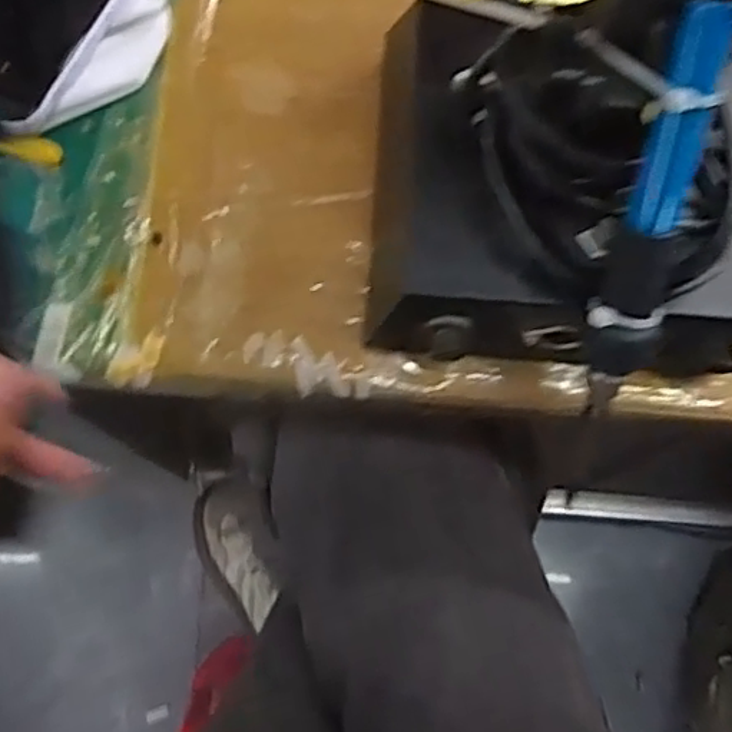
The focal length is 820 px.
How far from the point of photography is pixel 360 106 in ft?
1.15

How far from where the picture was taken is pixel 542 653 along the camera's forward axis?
1.581ft

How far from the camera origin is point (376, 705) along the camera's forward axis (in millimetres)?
461

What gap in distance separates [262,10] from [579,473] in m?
0.73

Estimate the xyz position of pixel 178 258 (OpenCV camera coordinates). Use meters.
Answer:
(-0.078, -0.045, 0.332)

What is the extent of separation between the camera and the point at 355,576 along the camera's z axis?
0.48m

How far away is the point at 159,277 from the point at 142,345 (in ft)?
0.10

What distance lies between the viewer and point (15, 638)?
987 millimetres

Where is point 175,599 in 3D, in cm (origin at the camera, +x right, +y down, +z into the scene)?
(-23.9, 28.6, 104.4)

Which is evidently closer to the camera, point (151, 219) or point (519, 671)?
point (151, 219)

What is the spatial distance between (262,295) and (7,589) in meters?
0.80

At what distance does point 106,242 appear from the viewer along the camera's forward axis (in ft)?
1.09

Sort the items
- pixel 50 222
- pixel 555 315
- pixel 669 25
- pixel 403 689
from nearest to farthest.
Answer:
pixel 669 25
pixel 555 315
pixel 50 222
pixel 403 689

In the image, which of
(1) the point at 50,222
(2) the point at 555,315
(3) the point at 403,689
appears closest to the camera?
(2) the point at 555,315

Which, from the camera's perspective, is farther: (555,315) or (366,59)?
(366,59)

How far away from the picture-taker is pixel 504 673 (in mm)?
463

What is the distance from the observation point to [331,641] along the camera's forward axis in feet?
1.57

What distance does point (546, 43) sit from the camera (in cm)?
23.9

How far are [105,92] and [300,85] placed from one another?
0.09m

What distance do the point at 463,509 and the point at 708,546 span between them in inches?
29.46

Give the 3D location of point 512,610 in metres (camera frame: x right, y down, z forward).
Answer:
(0.077, 0.131, 0.474)

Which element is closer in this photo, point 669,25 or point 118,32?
point 669,25

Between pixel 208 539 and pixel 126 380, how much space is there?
0.56 metres
